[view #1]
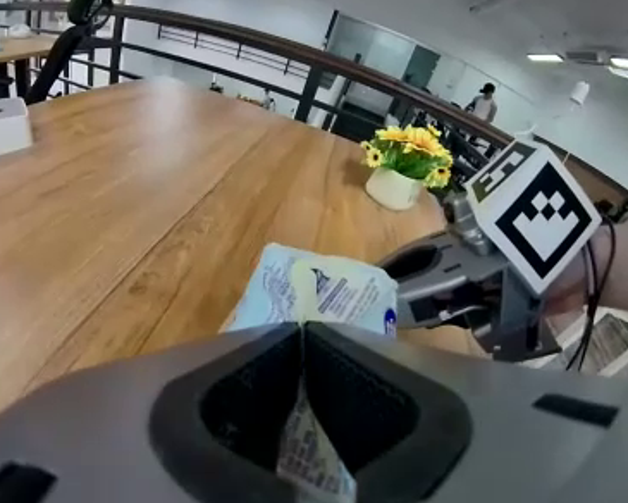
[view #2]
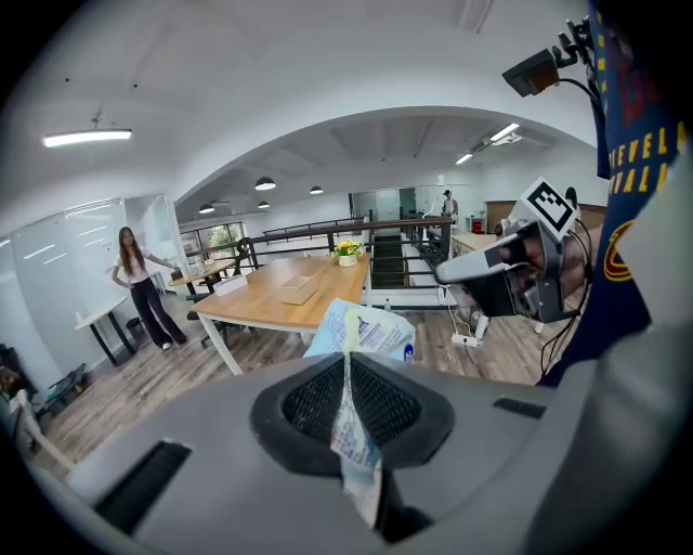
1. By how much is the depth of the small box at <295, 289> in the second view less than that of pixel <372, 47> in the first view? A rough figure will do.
397cm
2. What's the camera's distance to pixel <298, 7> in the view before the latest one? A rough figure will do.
401cm
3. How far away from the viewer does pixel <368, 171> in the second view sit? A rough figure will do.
567cm
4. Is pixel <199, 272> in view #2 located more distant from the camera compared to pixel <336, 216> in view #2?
No
